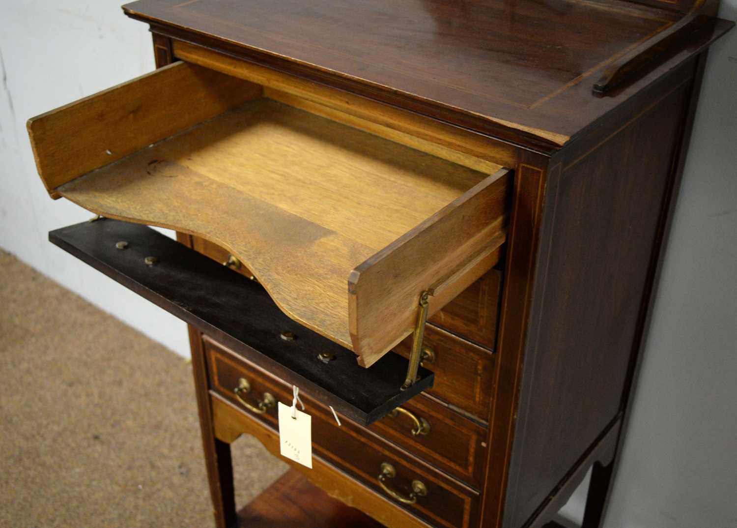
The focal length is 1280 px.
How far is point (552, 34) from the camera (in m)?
1.49
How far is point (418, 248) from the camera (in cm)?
127.3
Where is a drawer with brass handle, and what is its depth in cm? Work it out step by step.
Pixel: (397, 425)
Endpoints: (212, 370), (483, 452)
Size in pixels = sqrt((483 - 212)**2 + (452 - 370)**2) = 283 px
Actual size ~ 35.6 cm
Depth = focal length * actual size / size in pixels = 1280 * 35.6 / 283 = 161.0 cm
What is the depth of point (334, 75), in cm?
141.8
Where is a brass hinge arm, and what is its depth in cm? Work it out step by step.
Pixel: (417, 341)
Endpoints: (408, 388), (426, 290)
Size in pixels = sqrt((426 - 408)**2 + (388 - 290)**2) = 100 px
Actual size ~ 10.3 cm
Depth = focal length * actual size / size in pixels = 1280 * 10.3 / 100 = 131.8 cm
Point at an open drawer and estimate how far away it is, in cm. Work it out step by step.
Pixel: (282, 199)
Endpoints: (42, 114), (492, 265)
Size in pixels = sqrt((492 - 42)**2 + (265 - 114)**2) = 475 px
Actual size ~ 56.9 cm
Depth = focal length * actual size / size in pixels = 1280 * 56.9 / 475 = 153.3 cm
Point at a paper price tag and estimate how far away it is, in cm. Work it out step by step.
Pixel: (296, 435)
Endpoints: (287, 405), (307, 467)
Size in pixels = sqrt((307 - 287)**2 + (467 - 405)**2) = 65 px
Actual size ~ 8.5 cm
Depth = focal length * actual size / size in pixels = 1280 * 8.5 / 65 = 167.4 cm
